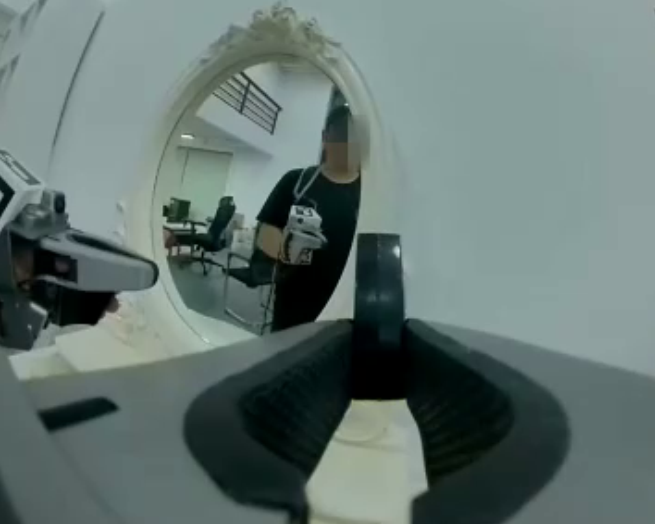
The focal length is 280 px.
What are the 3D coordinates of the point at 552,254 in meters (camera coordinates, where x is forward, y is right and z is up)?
(0.349, 0.340, -0.007)

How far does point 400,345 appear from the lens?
11.0 cm

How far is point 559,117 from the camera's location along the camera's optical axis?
0.309 m

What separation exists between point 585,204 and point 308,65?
54.6 centimetres

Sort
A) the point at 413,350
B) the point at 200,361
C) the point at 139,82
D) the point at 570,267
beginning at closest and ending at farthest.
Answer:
1. the point at 200,361
2. the point at 413,350
3. the point at 570,267
4. the point at 139,82

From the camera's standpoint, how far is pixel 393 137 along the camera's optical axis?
15.19 inches

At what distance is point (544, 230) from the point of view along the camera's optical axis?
34.7 cm

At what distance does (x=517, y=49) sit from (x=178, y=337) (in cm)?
81.9

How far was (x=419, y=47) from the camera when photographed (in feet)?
1.163

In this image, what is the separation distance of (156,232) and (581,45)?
3.050 ft

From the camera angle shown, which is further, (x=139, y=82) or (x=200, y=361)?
(x=139, y=82)

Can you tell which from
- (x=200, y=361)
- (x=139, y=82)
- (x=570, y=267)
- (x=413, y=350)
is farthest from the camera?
(x=139, y=82)

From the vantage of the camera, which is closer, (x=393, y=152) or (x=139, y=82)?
(x=393, y=152)

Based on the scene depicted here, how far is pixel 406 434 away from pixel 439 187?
0.406 m

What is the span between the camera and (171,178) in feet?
1.883

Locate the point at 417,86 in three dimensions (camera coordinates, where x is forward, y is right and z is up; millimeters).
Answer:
(366, 137, 276)

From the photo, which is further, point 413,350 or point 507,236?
point 507,236

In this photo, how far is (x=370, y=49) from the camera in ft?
1.234

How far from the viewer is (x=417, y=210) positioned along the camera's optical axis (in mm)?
397

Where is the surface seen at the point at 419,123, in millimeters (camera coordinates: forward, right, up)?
(375, 138, 211)

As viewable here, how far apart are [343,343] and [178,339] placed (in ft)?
1.761

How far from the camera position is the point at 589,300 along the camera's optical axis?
34.0cm

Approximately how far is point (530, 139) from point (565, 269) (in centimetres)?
21.6
